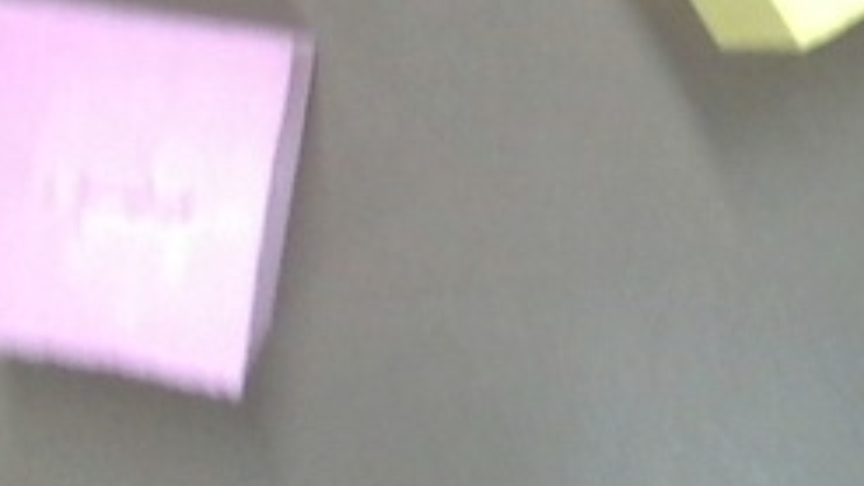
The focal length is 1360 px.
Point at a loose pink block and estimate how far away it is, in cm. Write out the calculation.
Position in the image: (113, 194)
Edge pixels: (86, 368), (143, 12)
Size in pixels = √((143 - 86)² + (368 - 12)²) = 361 px
Real size ≈ 6.4 cm
Depth = focal length × real size / size in pixels = 1360 × 6.4 / 361 = 24.1 cm
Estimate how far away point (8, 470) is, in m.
0.305
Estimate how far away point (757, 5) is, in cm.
23.9
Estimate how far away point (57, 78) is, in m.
0.240
